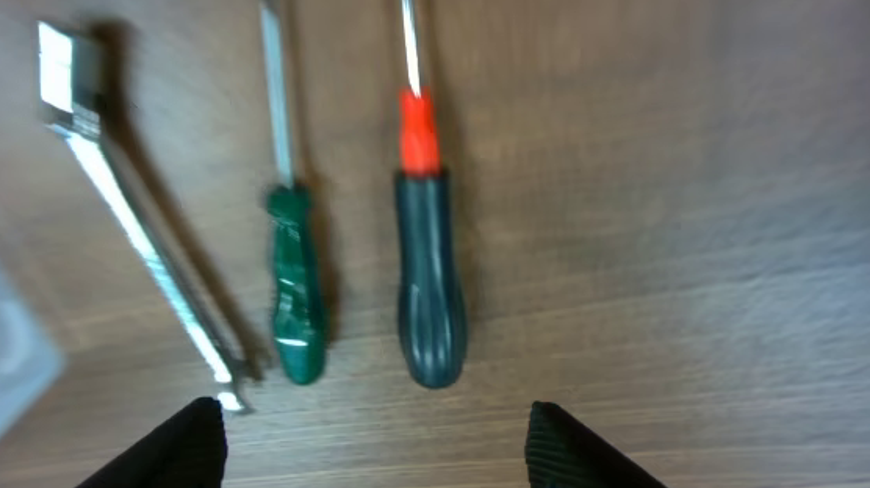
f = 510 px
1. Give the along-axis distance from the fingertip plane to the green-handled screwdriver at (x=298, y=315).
7.3 centimeters
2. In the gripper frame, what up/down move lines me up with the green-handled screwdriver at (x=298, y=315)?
down by 2.4 centimeters
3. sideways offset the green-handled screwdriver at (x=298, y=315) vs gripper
left by 2.7 centimeters
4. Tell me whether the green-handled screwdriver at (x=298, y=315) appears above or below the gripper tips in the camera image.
above
